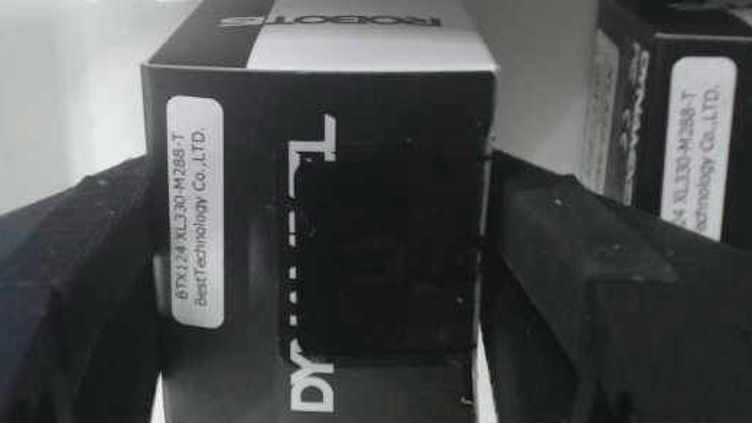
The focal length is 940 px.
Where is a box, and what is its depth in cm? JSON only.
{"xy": [319, 124], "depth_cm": 12.5}
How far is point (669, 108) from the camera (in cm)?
12.8
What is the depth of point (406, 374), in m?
0.134
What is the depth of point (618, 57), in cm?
15.1
